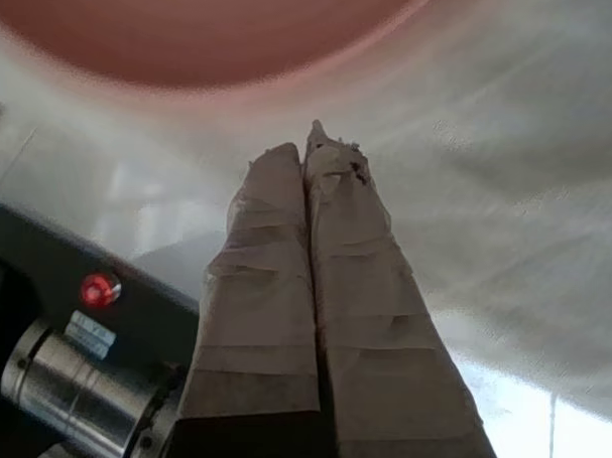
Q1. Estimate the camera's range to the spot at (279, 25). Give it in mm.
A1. ~198mm

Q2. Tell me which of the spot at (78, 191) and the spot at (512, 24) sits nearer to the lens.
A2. the spot at (512, 24)

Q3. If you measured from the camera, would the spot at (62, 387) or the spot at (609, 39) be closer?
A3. the spot at (609, 39)

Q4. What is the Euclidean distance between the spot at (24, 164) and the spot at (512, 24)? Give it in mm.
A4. ~439mm

